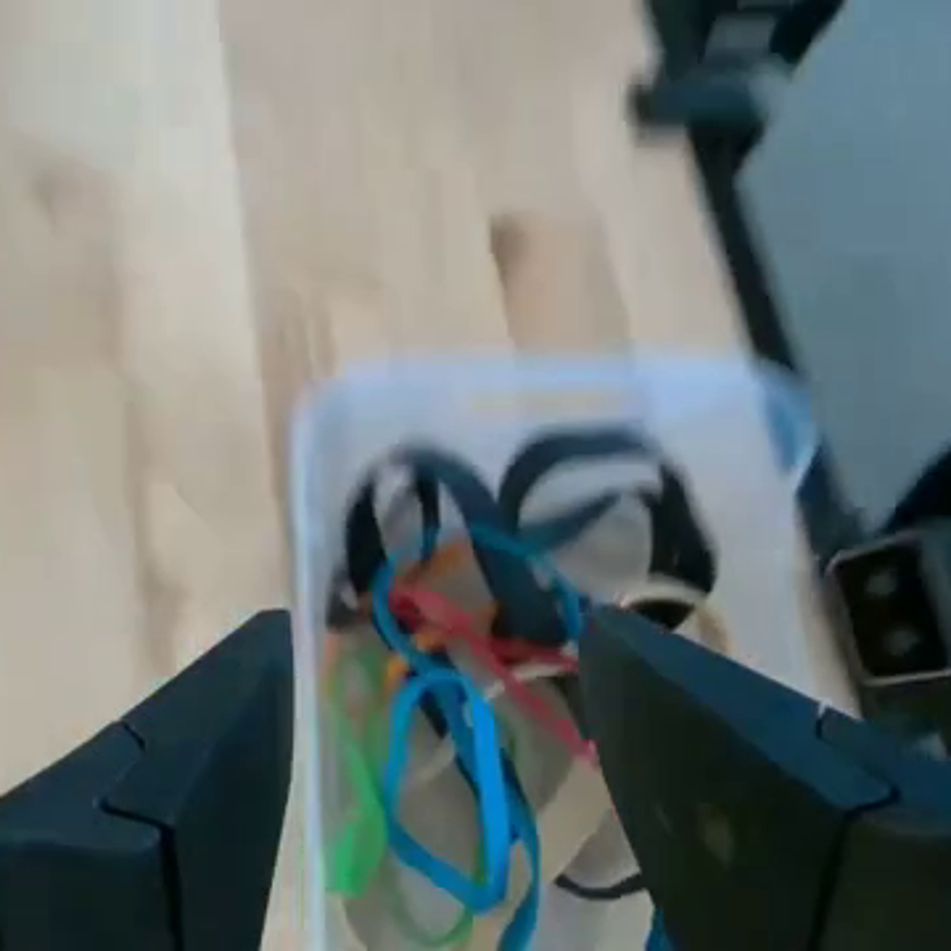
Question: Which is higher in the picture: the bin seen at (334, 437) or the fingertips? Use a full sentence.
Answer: In the picture, the bin seen at (334, 437) appears higher than the fingertips.

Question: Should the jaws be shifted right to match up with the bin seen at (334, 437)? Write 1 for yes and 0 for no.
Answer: 0

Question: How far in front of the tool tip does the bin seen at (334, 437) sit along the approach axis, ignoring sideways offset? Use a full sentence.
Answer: Looking down the gripper's axis, the fingertips are behind the bin seen at (334, 437) by 18.3 centimeters.

